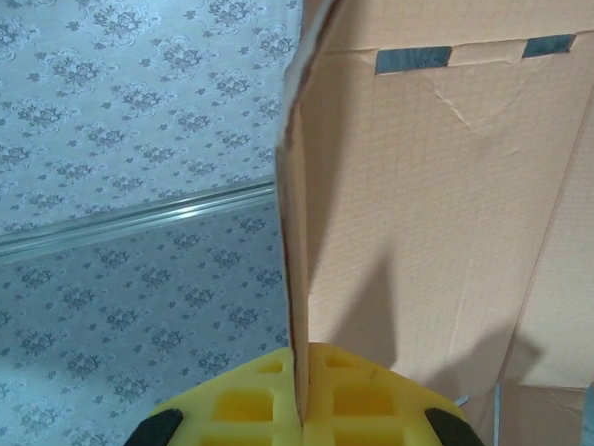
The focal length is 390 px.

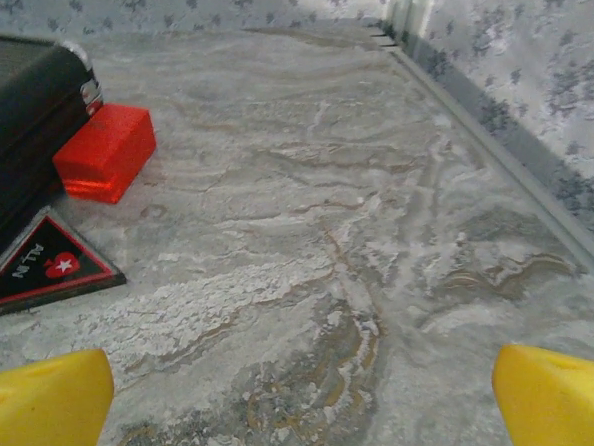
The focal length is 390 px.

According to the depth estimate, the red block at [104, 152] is 8 inches from the camera.
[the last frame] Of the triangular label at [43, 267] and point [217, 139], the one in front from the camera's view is the triangular label at [43, 267].
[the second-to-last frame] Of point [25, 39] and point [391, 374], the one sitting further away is point [25, 39].
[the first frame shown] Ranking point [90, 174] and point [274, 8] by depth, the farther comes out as point [90, 174].
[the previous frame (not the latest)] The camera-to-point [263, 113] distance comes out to 25 inches.
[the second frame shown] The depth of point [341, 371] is 7 inches.
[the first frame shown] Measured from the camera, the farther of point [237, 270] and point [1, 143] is point [237, 270].
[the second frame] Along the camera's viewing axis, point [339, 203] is 10 inches out.
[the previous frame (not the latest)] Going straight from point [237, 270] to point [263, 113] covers 11 inches.
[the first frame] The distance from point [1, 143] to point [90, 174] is 5 inches.
